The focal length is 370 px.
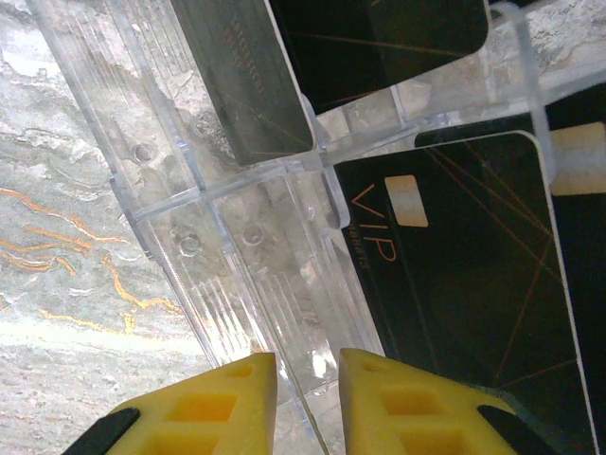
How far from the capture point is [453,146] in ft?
0.199

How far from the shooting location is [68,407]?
0.143 metres

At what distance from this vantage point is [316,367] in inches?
6.26

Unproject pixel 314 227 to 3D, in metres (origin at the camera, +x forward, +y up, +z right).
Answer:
(0.146, 0.000, 0.004)

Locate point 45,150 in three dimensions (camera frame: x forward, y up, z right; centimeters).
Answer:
(12.4, 2.6, -8.8)

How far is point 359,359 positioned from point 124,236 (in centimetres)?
9.7

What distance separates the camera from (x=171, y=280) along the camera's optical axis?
14.0 centimetres

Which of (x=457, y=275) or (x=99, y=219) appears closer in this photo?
(x=457, y=275)

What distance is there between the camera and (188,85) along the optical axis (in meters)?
0.128

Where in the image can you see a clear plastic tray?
(219,246)

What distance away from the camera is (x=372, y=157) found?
0.253 feet

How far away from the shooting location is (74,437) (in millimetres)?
146

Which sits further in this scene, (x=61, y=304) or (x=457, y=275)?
(x=61, y=304)

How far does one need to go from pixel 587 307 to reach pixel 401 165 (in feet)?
0.133

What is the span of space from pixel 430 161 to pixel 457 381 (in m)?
0.054

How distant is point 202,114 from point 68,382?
4.51 inches

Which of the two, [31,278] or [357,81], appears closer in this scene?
[357,81]

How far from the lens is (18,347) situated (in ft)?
0.444
